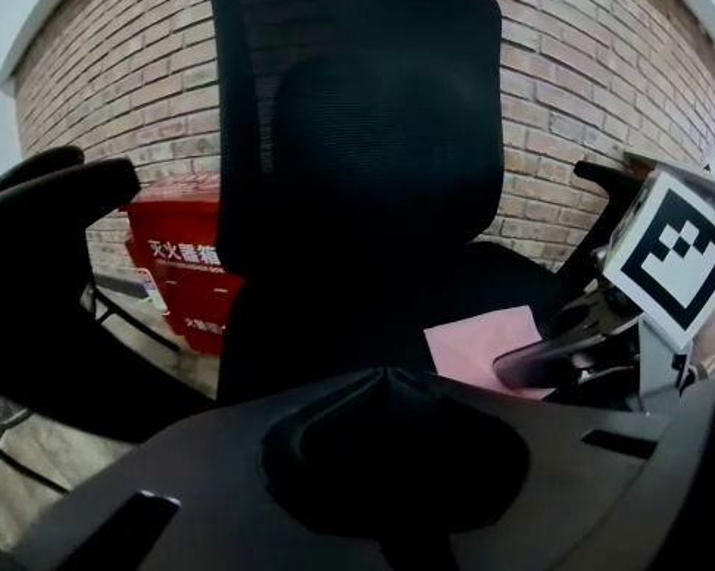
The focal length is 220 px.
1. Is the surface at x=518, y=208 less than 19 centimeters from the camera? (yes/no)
no
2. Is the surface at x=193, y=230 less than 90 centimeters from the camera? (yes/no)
yes
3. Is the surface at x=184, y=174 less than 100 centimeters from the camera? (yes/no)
yes
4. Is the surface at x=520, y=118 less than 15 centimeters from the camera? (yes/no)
no
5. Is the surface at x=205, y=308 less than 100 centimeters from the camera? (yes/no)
yes
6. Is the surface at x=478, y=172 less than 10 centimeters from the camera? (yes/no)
no
